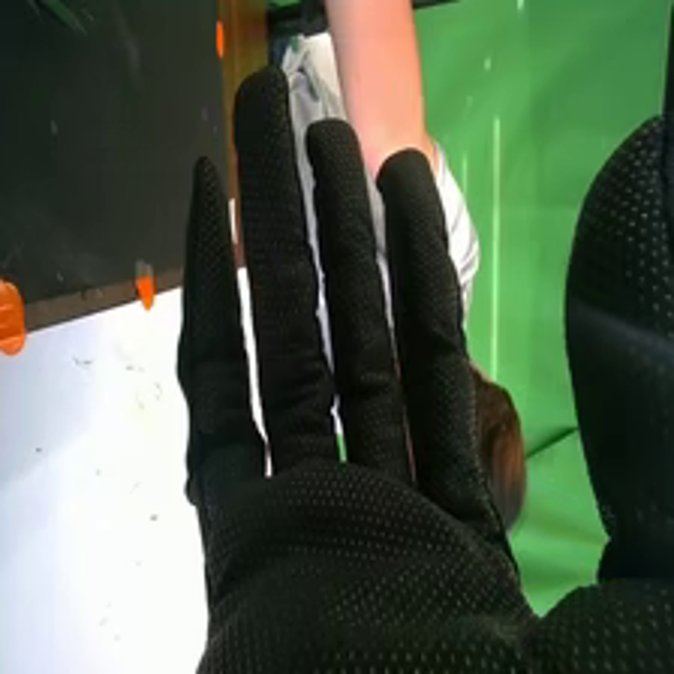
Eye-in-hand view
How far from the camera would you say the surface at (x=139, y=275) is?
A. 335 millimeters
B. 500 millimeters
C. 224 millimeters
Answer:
C. 224 millimeters
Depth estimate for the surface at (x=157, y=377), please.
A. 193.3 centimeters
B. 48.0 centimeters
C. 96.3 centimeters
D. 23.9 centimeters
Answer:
D. 23.9 centimeters
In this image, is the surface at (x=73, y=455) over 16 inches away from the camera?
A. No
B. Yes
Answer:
A. No
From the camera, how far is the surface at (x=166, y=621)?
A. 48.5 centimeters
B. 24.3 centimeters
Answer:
B. 24.3 centimeters
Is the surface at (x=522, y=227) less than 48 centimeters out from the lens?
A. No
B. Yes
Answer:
A. No
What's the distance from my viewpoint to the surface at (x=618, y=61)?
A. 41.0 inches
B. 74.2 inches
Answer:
A. 41.0 inches
